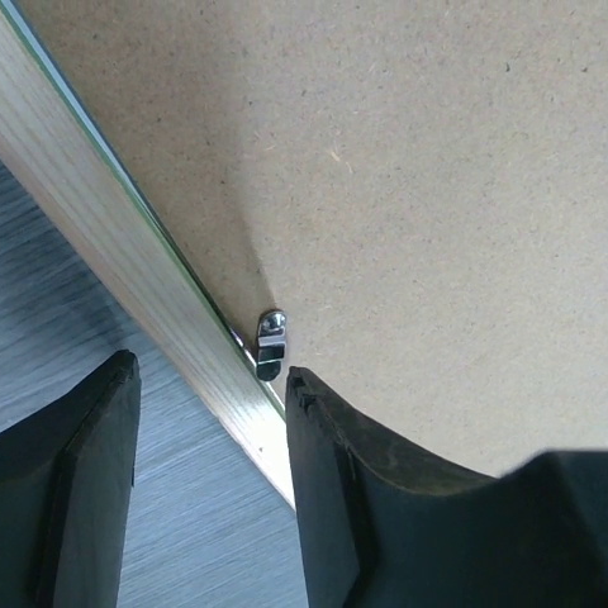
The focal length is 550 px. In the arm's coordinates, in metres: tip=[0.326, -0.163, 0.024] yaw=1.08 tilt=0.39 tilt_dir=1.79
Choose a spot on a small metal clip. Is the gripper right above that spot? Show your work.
Small metal clip: at (274, 319)
Where the gripper would land: (212, 372)
Error right in the picture ≈ 0.018 m
Error up in the picture ≈ 0.012 m
Picture right, in the arm's axes = (cos(yaw), sin(yaw)) = (cos(1.08), sin(1.08)) = (0.471, 0.882)
Picture up, in the arm's axes = (-sin(yaw), cos(yaw)) = (-0.882, 0.471)
Move = error right × picture right + error up × picture up = 0.018 × (0.471, 0.882) + 0.012 × (-0.882, 0.471) = (-0.002, 0.022) m
New position = tip + move = (0.326, -0.163) + (-0.002, 0.022) = (0.324, -0.141) m
Distance to move = √((-0.002)² + 0.022²) = 0.022 m
Lined up (within 0.02 m)? 0.022 ≥ 0.02, so no
